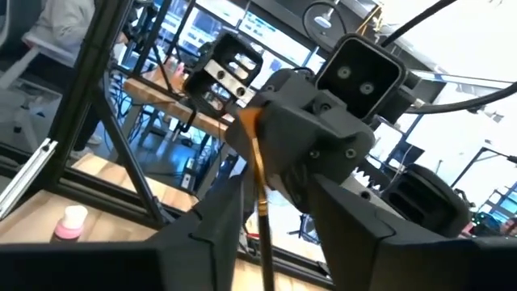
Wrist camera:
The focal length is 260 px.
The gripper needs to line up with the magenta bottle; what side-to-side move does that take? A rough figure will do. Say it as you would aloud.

eleven inches left

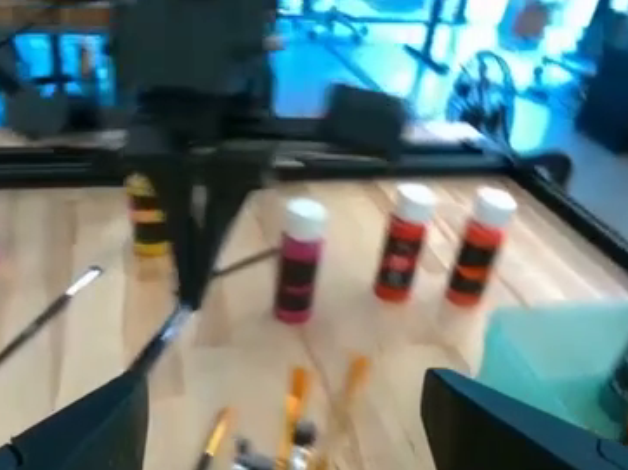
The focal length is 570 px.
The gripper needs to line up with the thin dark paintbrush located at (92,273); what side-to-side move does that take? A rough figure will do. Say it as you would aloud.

six inches left

